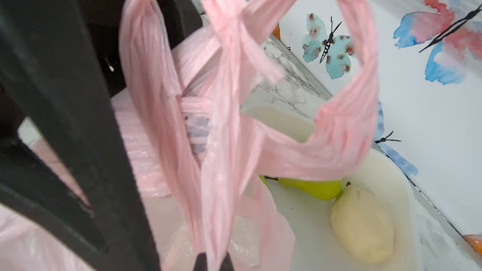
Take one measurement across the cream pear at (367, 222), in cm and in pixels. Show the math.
Real span ≈ 7.2 cm
Opposite edges: (345, 249), (385, 202)
Span in pixels = √((385 − 345)² + (249 − 202)²) = 62 px
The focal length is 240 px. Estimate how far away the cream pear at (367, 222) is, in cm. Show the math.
Depth = focal length × real span ÷ span in pixels = 240 × 7.2 ÷ 62 = 27.9 cm
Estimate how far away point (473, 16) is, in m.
0.32
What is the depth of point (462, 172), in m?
0.37
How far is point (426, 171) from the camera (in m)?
0.41
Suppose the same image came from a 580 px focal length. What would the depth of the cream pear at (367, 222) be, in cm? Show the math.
Depth = focal length × real span ÷ span in pixels = 580 × 7.2 ÷ 62 = 67.4 cm
